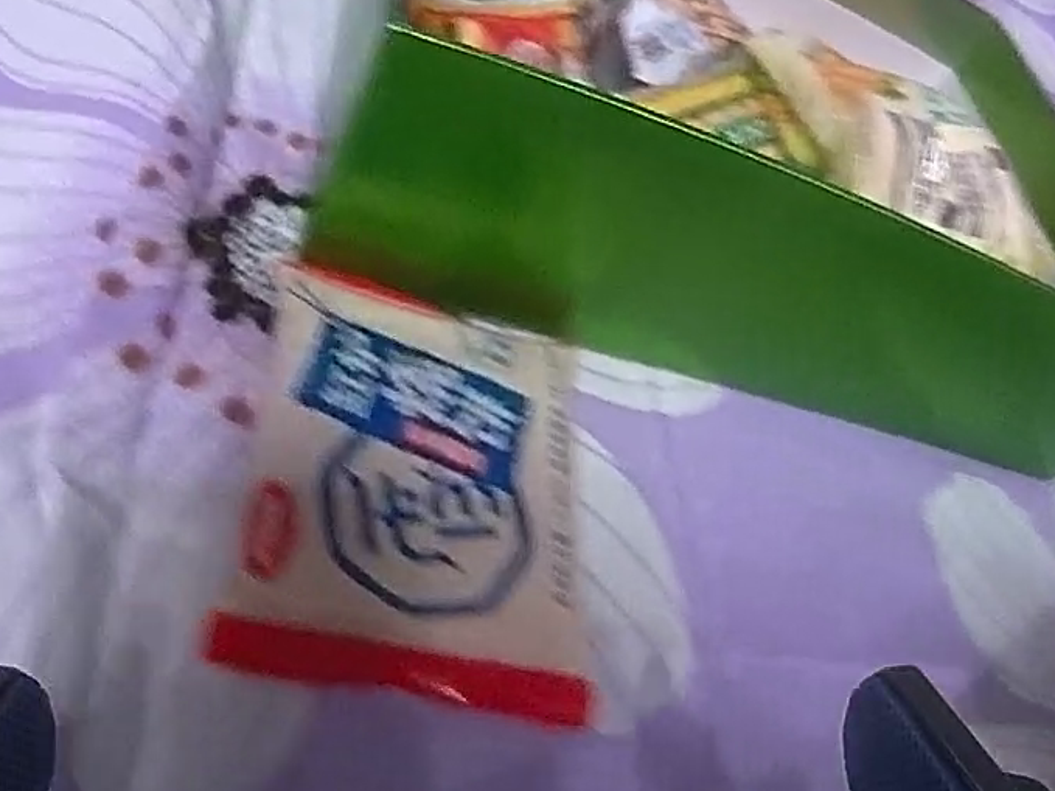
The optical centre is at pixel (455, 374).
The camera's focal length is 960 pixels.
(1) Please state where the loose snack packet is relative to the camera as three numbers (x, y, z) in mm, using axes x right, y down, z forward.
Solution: [-6, 22, 172]
